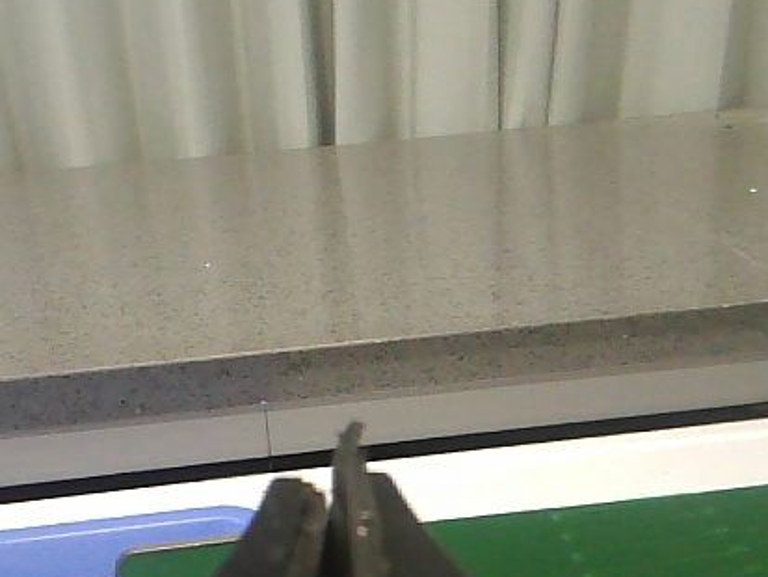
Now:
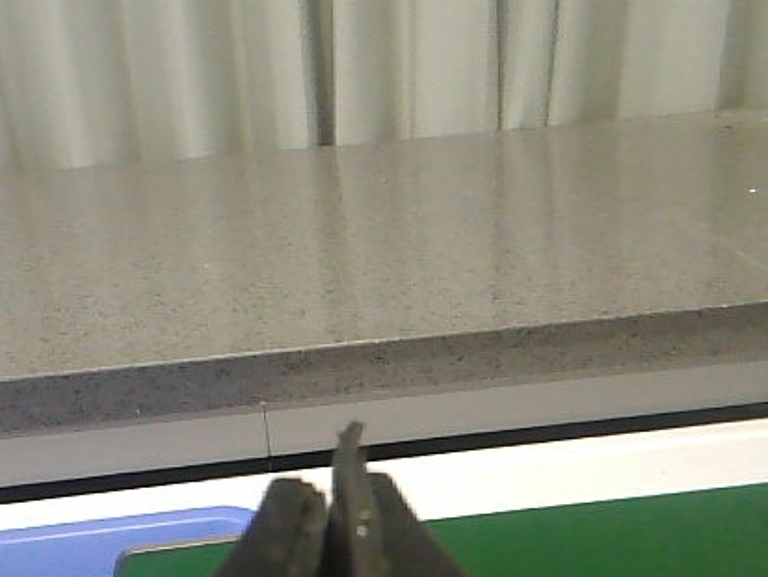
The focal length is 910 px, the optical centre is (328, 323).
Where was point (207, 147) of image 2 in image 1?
[207, 147]
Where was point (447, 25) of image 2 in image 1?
[447, 25]
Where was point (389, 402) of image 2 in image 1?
[390, 402]
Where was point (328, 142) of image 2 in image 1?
[328, 142]
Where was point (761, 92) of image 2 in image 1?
[762, 92]
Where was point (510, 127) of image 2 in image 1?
[510, 127]
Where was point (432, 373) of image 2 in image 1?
[433, 373]
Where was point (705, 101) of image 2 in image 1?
[707, 101]
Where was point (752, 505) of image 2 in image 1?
[754, 505]
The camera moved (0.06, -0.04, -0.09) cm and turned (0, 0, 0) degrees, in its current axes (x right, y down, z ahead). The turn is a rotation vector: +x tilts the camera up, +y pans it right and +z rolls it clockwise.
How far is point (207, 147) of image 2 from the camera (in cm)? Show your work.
Match in image 1: (207, 147)
Lens distortion: small
Without the rotation = (207, 147) rotated by (0, 0, 0) degrees = (207, 147)
Disparity in x = 207 - 207 = 0 px, too small to triangulate
Depth by eye: about 123.8 cm
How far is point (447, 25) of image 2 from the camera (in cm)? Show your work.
Match in image 1: (447, 25)
Lens distortion: small
Without the rotation = (447, 25) rotated by (0, 0, 0) degrees = (447, 25)
Disparity in x = 447 - 447 = 0 px, too small to triangulate
Depth by eye: about 120.9 cm
